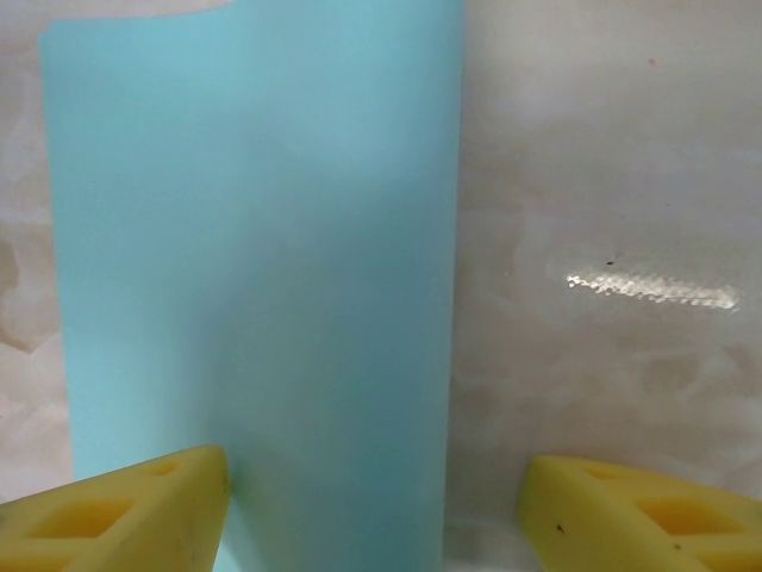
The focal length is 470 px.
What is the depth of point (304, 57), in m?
0.080
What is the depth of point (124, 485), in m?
0.073
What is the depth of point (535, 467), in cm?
8.6
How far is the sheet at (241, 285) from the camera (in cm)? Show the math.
Real size ≈ 7.9 cm
Edges: (58, 285), (453, 285)
Size in pixels = 453 - 58 = 395 px
Distance = focal length × real size / size in pixels = 470 × 7.9 / 395 = 9.4 cm
